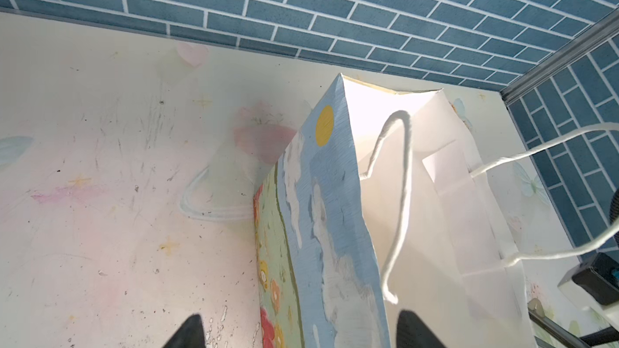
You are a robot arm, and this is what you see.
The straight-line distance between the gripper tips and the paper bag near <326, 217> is 10 cm.
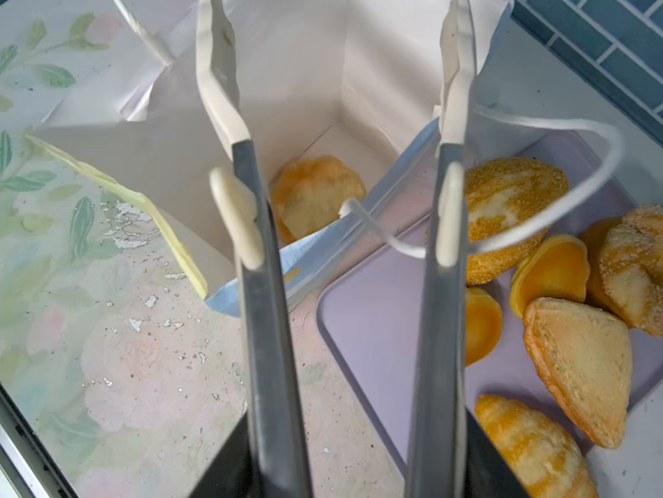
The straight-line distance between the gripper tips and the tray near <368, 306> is 33 cm.
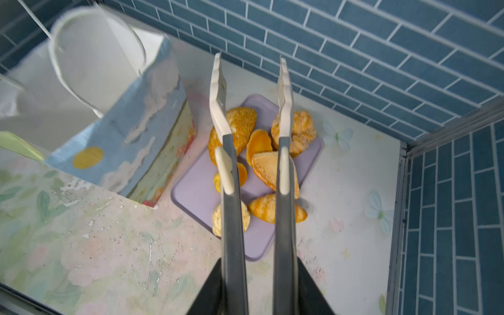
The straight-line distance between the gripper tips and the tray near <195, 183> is 39 cm.
